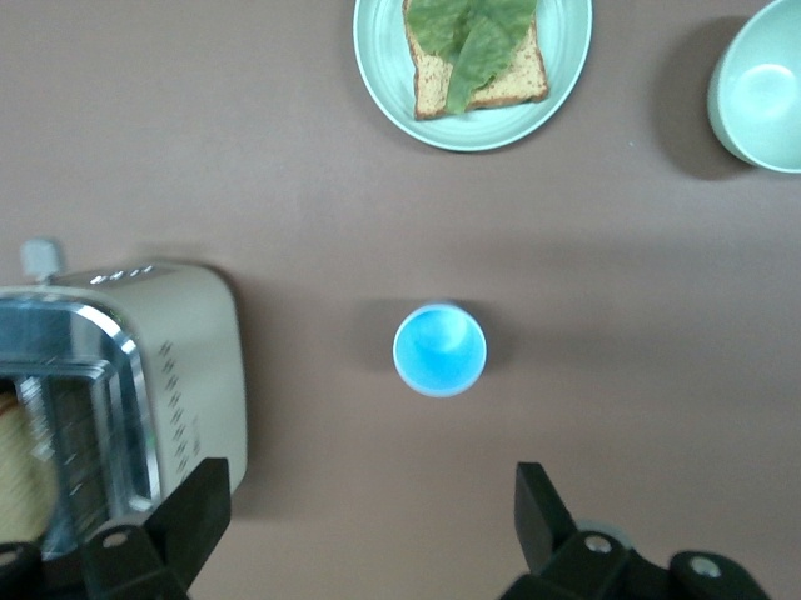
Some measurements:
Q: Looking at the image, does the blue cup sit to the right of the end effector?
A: yes
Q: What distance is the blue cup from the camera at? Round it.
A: 48 centimetres
